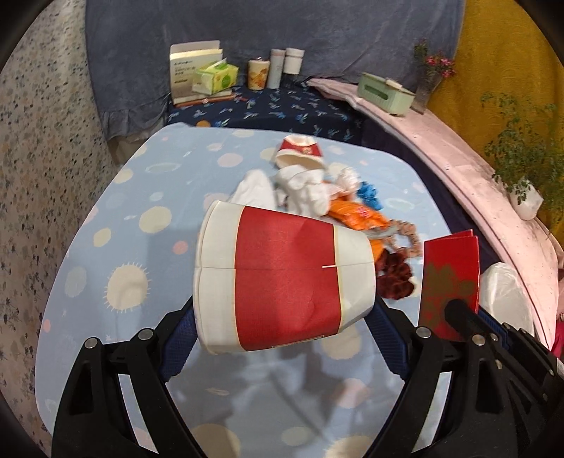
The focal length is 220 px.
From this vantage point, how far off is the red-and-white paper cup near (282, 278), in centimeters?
~9.2 cm
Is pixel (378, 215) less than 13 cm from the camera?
No
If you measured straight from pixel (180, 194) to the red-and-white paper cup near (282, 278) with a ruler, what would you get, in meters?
~0.279 m
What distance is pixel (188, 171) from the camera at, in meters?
~0.347 m
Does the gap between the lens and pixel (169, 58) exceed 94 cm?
No
